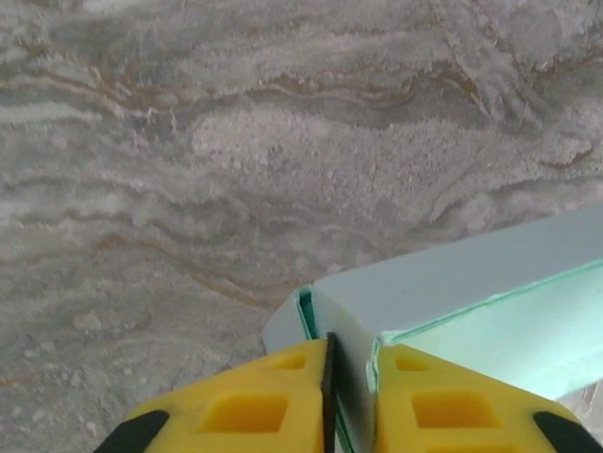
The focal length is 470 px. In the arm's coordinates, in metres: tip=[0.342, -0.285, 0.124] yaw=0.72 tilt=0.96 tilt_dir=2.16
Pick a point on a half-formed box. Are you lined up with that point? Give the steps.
Half-formed box: at (553, 304)
Where the gripper would land, going straight down: (351, 366)
Offset right in the image: about 0.044 m
Offset up in the image: about 0.013 m
Image right, in the arm's axes = (cos(yaw), sin(yaw)) = (cos(0.72), sin(0.72)) = (0.752, 0.659)
Image up, in the arm's axes = (-sin(yaw), cos(yaw)) = (-0.659, 0.752)
Move = offset right * image right + offset up * image up = 0.044 * (0.752, 0.659) + 0.013 * (-0.659, 0.752) = (0.025, 0.039) m
Target = tip + move = (0.342, -0.285) + (0.025, 0.039) = (0.367, -0.246) m
Length of the move = sqrt(0.025^2 + 0.039^2) = 0.046 m
Lined up (within 0.02 m)? 0.046 >= 0.02, so no
